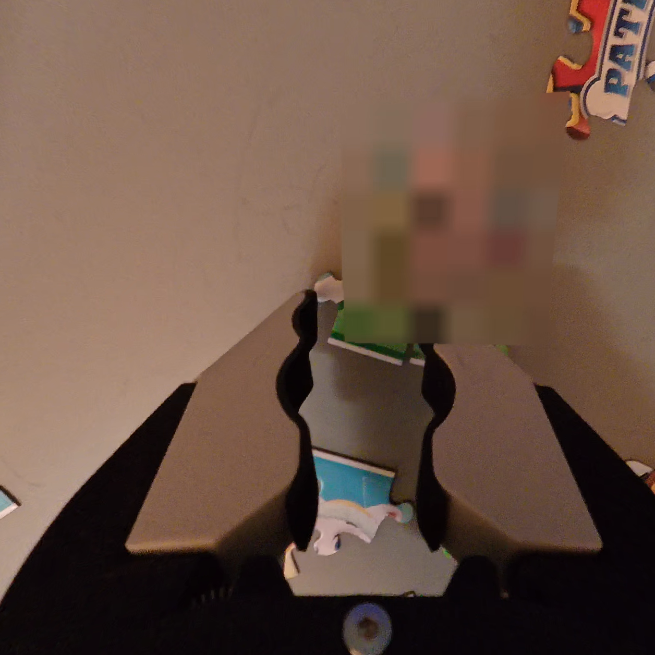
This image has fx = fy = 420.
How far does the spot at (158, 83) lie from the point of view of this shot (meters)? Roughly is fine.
0.15 meters or so.
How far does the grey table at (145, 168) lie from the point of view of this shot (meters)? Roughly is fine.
0.15 meters or so.
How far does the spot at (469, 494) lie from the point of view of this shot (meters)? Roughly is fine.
0.07 meters or so.
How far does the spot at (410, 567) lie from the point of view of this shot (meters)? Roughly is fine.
0.17 meters or so.
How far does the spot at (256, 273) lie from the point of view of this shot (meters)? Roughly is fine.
0.16 meters or so.
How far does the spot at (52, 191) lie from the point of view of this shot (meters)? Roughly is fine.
0.16 meters or so.
